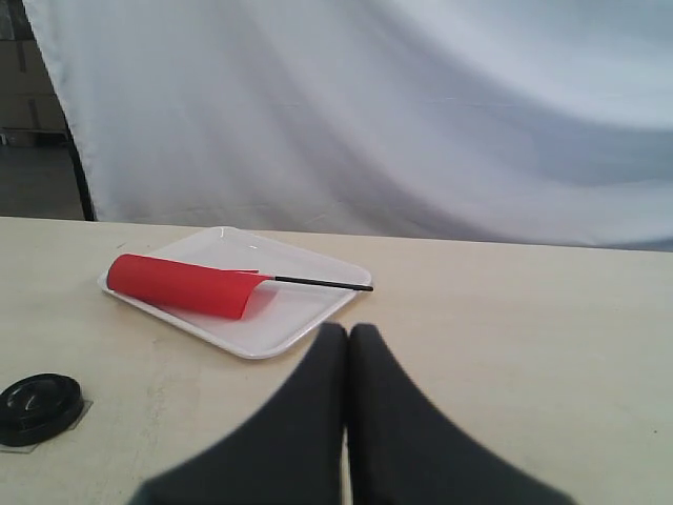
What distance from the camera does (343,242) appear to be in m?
0.700

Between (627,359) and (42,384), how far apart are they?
0.501m

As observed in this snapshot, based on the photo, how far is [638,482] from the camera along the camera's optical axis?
0.355m

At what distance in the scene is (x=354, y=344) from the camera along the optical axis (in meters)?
0.104

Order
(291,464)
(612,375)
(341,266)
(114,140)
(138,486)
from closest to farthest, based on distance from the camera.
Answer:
(291,464)
(138,486)
(612,375)
(341,266)
(114,140)

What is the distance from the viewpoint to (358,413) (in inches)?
3.51

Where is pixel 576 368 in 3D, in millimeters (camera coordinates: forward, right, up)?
(467, 216, -122)

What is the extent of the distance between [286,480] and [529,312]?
1.763 ft

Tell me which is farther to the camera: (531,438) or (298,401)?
(531,438)

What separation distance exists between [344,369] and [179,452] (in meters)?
0.332

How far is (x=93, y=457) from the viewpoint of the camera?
0.373 m

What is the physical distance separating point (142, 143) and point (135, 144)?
13 millimetres

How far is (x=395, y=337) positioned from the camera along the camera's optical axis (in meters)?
0.507

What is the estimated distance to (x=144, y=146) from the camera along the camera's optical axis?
2.820 ft

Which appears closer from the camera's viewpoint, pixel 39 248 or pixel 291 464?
pixel 291 464

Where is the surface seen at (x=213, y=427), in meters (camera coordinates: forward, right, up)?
(0.398, -0.092, -0.149)

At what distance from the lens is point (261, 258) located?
2.161 feet

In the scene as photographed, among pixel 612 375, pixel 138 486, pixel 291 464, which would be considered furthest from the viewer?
pixel 612 375

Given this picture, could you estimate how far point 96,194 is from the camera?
0.906 meters

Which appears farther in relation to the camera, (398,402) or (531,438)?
(531,438)

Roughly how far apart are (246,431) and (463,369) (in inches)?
16.59

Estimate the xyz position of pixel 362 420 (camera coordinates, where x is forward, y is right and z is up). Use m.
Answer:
(0.083, 0.004, -0.030)

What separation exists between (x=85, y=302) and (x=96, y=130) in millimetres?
393
